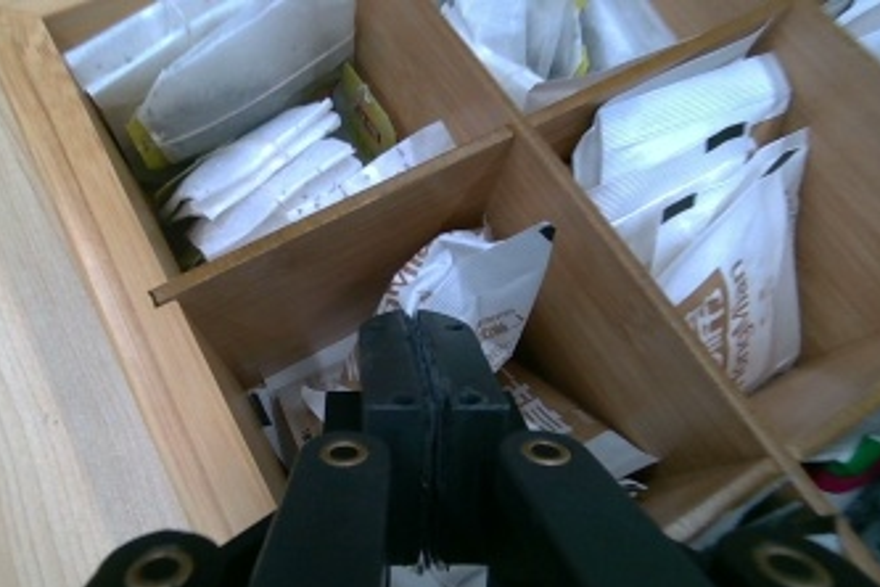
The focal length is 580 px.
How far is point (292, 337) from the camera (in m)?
0.13
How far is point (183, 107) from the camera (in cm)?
12.6
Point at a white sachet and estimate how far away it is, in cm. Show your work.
Location: (704, 109)
Edges: (668, 86), (688, 149)
Size in pixels = √((688 - 668)² + (149 - 86)²) = 66 px
True size ≈ 1.3 cm
Depth = focal length × true size / size in pixels = 580 × 1.3 / 66 = 11.4 cm
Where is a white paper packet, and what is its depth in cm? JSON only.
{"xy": [273, 51], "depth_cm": 12.8}
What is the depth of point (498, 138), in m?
0.10
